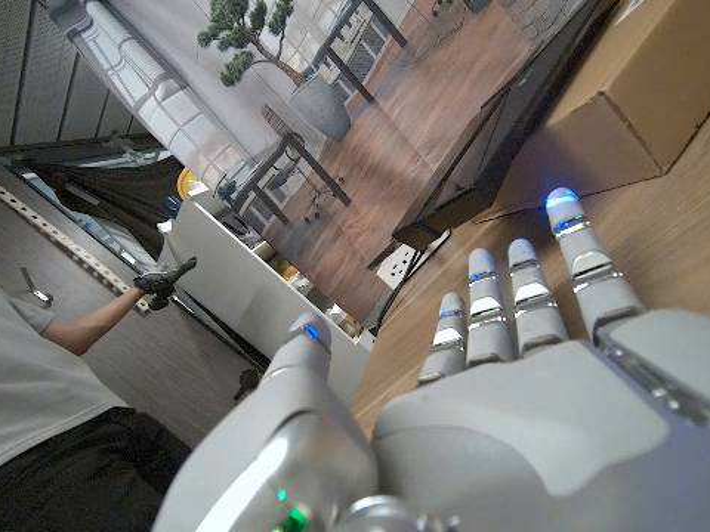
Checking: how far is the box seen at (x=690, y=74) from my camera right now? Roughly 6.8in
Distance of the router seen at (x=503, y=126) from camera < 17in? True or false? True
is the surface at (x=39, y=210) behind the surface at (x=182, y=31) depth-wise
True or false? True
